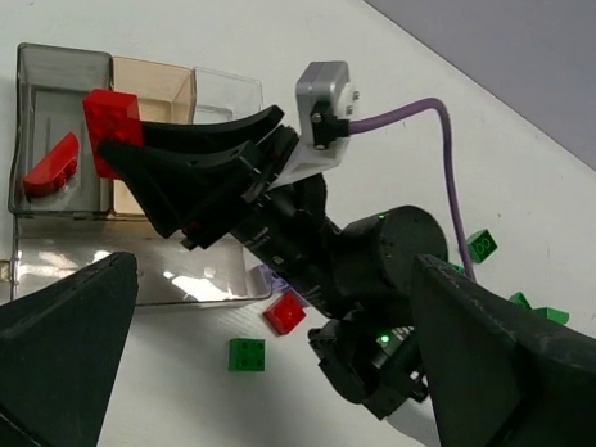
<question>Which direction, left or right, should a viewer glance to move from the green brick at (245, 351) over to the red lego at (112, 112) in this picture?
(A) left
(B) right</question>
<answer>(A)</answer>
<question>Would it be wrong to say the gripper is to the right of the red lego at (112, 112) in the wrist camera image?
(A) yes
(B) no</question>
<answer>(B)</answer>
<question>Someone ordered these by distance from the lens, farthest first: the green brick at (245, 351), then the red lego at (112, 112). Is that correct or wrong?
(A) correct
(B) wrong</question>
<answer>(A)</answer>
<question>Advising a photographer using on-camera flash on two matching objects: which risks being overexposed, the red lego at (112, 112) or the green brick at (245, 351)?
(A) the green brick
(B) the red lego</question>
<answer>(B)</answer>
